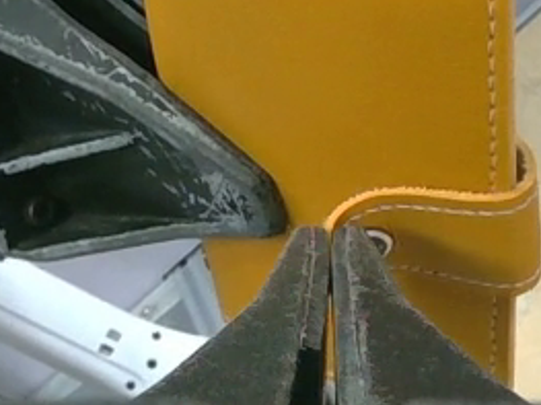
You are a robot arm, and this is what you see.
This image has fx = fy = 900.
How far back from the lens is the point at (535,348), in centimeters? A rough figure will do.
Roughly 63 cm.
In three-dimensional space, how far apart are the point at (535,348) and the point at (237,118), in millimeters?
Estimated: 509 mm.
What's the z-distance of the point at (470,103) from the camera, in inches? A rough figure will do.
Its depth is about 6 in.
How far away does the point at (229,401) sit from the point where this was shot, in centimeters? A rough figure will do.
8 cm, roughly.
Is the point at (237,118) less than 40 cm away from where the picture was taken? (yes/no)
Yes
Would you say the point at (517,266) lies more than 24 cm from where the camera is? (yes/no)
No
